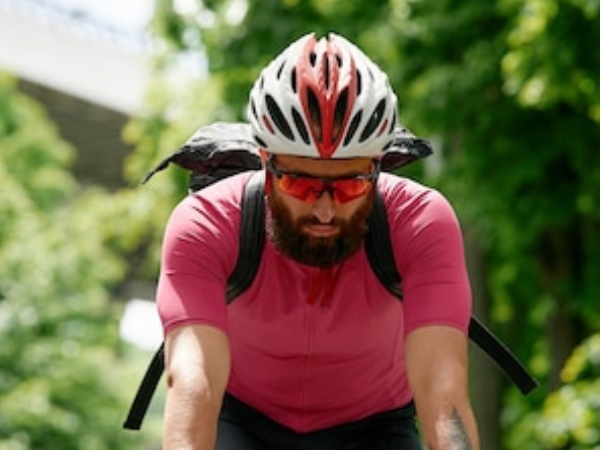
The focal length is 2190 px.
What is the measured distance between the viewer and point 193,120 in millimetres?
21931

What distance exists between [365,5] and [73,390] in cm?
1457

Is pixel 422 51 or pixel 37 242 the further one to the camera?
pixel 37 242

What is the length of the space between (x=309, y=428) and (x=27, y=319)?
28.2 m

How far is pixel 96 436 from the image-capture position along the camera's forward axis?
34.0m

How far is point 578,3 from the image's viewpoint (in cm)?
1527

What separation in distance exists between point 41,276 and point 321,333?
1139 inches

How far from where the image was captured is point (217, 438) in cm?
519

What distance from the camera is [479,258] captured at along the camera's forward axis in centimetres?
1961

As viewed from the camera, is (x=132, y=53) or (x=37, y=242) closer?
(x=37, y=242)

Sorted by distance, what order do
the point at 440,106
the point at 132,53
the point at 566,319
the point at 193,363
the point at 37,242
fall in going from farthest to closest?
the point at 132,53, the point at 37,242, the point at 566,319, the point at 440,106, the point at 193,363

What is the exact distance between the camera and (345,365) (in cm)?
530

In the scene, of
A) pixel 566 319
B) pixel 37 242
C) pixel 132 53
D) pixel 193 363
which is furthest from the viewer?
pixel 132 53

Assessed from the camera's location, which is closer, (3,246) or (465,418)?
(465,418)

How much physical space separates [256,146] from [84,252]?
30338mm

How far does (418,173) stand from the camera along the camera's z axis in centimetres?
1988

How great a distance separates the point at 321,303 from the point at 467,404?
44 centimetres

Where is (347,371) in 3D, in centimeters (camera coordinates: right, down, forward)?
(12, 36, 532)

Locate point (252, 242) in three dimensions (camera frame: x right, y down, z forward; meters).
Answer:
(-0.11, 0.04, 5.12)

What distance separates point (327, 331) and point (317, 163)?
50 centimetres

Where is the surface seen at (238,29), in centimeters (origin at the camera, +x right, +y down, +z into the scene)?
(-55, -174, 1956)

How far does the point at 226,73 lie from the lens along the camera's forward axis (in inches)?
770

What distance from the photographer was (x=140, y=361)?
144ft
